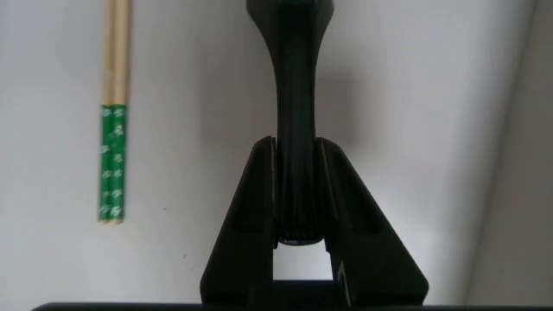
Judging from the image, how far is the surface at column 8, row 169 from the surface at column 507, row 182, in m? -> They're about 0.318 meters apart.
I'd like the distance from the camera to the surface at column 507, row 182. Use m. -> I'd say 0.166 meters.
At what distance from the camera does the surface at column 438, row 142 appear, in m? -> Depth: 0.190 meters.
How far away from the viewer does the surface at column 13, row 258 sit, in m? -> Roughly 0.196 meters from the viewpoint.
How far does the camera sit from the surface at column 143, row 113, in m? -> Maybe 0.183 meters.
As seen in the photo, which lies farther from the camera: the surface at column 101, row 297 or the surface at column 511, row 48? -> The surface at column 101, row 297.
